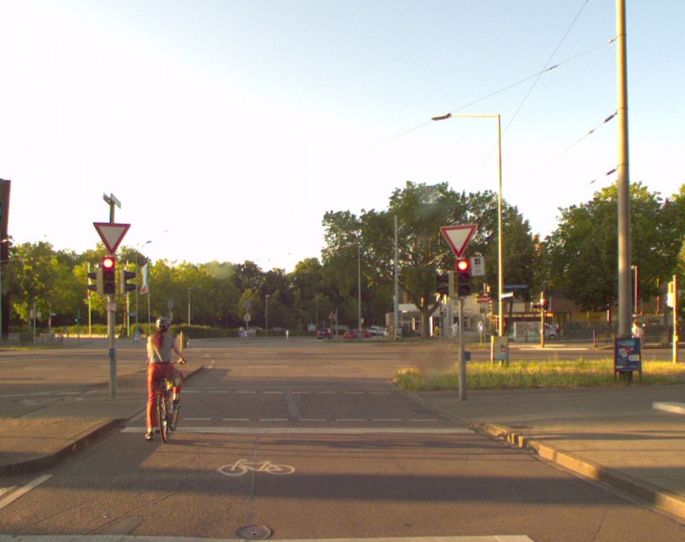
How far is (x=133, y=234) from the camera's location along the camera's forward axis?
1396cm

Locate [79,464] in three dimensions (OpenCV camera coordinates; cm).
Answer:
(-311, 224, 698)

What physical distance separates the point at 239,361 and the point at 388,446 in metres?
20.0

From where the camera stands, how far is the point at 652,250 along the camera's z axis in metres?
62.3

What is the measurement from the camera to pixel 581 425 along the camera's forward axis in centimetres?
984

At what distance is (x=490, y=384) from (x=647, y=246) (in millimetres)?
51510

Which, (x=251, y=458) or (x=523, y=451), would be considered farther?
(x=523, y=451)

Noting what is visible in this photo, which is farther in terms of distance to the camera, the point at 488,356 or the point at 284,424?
the point at 488,356

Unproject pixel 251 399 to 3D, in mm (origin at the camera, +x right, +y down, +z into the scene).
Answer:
(-2143, 2915, 14198)

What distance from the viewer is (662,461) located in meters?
7.01

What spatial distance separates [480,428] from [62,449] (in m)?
6.39

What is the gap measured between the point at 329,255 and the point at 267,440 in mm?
61027

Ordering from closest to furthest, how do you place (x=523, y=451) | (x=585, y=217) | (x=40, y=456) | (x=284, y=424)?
(x=40, y=456)
(x=523, y=451)
(x=284, y=424)
(x=585, y=217)

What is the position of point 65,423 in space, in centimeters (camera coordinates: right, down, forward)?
(-432, 231, 923)

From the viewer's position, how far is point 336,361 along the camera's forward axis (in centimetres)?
2761

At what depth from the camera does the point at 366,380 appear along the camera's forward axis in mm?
19368

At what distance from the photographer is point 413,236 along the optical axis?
70817mm

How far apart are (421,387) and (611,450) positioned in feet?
29.7

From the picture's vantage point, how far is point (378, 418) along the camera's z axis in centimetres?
1140

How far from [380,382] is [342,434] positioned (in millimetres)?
9434

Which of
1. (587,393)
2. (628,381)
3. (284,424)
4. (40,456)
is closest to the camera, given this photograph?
(40,456)

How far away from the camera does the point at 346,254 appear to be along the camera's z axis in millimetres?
66478

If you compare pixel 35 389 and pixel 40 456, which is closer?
pixel 40 456
